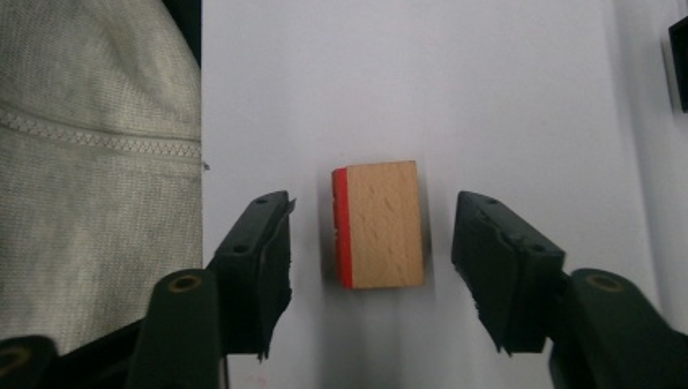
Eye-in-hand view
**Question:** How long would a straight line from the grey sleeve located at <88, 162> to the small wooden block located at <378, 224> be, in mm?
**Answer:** 128 mm

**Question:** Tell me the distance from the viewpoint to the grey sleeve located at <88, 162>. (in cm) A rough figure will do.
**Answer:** 15 cm

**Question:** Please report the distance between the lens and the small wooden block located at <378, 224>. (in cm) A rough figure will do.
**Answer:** 10 cm

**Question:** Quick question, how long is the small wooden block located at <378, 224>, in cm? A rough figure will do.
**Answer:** 3 cm

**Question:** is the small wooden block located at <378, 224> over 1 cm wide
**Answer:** yes

